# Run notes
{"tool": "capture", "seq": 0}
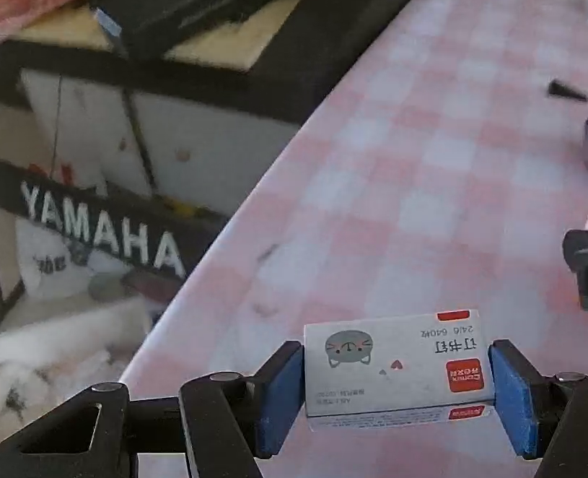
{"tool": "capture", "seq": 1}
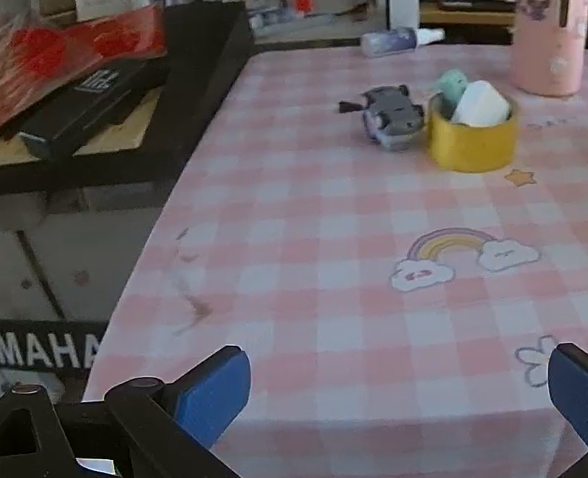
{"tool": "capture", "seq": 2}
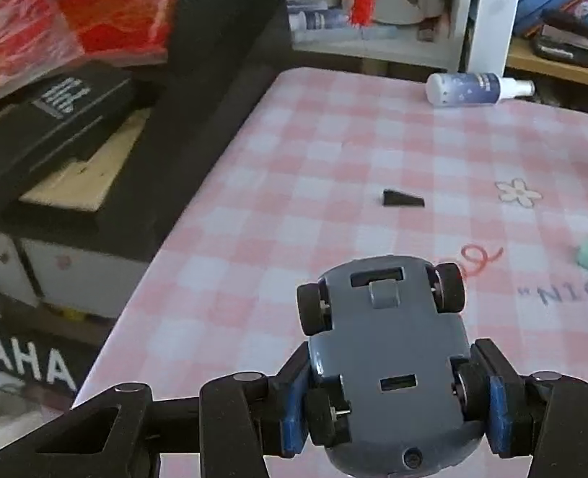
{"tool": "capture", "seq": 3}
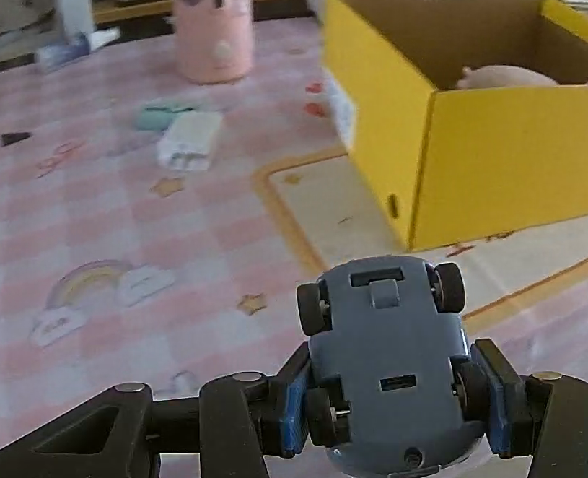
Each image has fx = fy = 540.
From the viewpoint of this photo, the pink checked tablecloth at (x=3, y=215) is 389 millimeters away.
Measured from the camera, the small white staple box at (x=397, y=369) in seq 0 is 133 millimeters away.
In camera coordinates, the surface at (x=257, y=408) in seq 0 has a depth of 103 millimeters.
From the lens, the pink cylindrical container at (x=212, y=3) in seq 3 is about 494 millimeters away.
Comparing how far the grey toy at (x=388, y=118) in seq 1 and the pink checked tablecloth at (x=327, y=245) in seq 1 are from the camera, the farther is the grey toy.
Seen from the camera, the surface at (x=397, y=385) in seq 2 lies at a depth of 116 millimeters.
